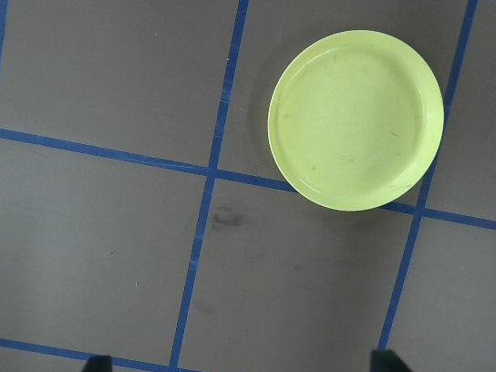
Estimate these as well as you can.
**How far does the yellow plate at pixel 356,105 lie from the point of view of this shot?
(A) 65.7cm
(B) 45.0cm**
(B)

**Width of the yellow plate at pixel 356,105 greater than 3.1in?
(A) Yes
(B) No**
(A)

